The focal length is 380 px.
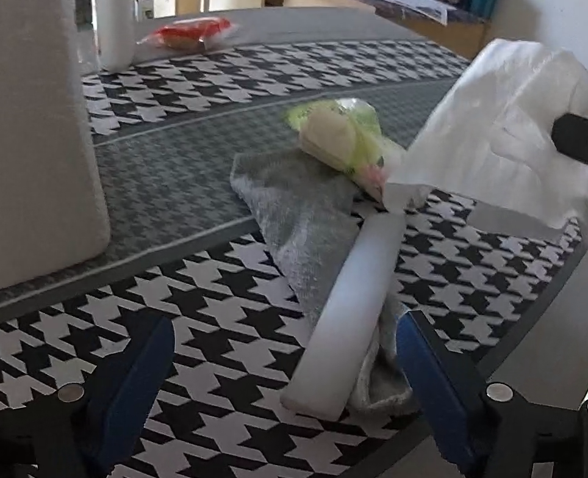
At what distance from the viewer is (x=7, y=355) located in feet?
0.393

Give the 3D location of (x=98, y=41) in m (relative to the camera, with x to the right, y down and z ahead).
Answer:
(-0.178, -0.178, 0.274)

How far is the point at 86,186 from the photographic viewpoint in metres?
0.132

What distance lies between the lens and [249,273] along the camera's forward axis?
0.563 ft

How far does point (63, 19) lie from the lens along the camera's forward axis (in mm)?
84

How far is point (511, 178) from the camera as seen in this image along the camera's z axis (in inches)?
4.64

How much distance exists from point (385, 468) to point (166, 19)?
0.522 m

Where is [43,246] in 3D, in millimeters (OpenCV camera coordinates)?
(-109, 5, 138)

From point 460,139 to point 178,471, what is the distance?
0.161m

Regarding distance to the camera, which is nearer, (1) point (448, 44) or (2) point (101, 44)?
(2) point (101, 44)

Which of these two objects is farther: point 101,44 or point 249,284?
point 101,44

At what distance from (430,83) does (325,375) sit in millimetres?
358

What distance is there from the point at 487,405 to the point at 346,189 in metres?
0.144

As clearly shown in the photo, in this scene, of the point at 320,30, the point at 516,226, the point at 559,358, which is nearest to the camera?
the point at 516,226

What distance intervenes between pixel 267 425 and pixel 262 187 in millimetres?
116

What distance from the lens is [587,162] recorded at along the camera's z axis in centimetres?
12.3

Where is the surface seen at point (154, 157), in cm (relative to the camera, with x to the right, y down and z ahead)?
(-8.6, -5.0, 21.8)

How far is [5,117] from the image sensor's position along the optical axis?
92 millimetres

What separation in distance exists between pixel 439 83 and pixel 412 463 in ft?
1.273

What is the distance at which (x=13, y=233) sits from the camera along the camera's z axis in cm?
12.4

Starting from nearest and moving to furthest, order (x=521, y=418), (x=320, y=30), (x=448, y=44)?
(x=521, y=418)
(x=320, y=30)
(x=448, y=44)

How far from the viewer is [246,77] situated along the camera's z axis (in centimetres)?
31.2
